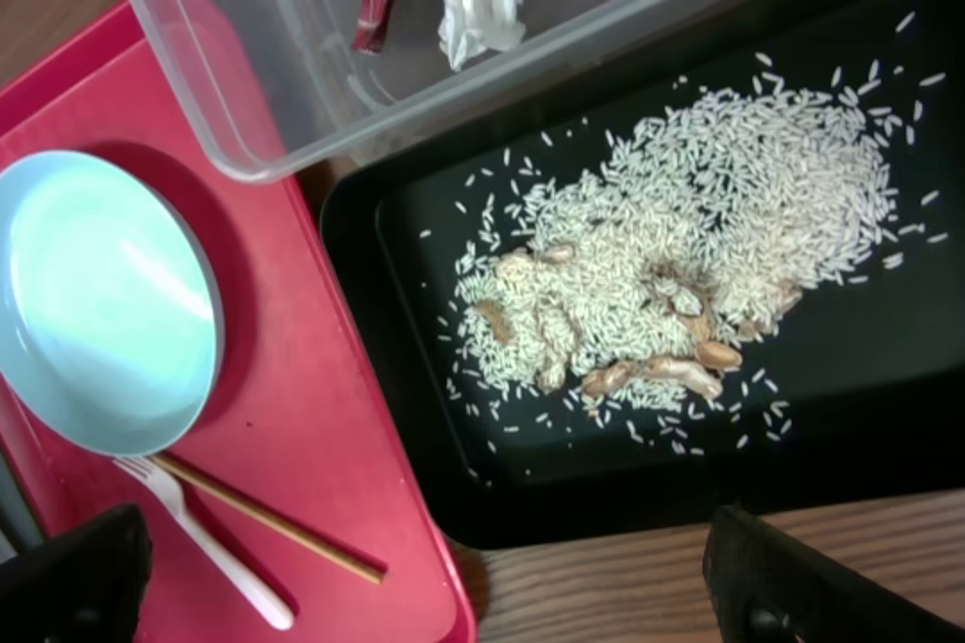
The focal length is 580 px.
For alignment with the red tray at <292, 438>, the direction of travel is left.
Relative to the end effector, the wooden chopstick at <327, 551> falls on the left.
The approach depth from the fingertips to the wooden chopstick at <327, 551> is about nineteen centimetres.
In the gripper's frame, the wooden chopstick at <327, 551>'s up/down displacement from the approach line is twenty centimetres down.
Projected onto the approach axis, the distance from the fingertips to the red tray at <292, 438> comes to twenty-one centimetres.
